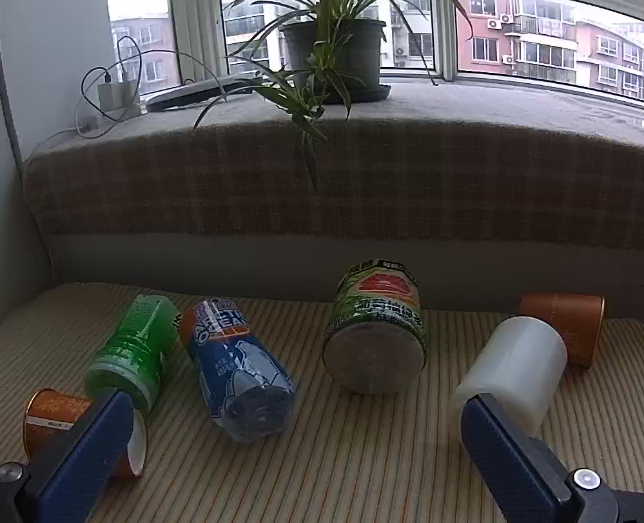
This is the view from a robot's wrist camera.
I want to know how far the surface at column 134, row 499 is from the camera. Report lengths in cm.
Estimated at 23.2 cm.
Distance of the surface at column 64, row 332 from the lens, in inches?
The camera is 16.0 in from the surface at column 64, row 332.
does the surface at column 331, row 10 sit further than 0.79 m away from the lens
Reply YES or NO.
NO
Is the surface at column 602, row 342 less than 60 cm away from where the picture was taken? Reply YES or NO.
YES
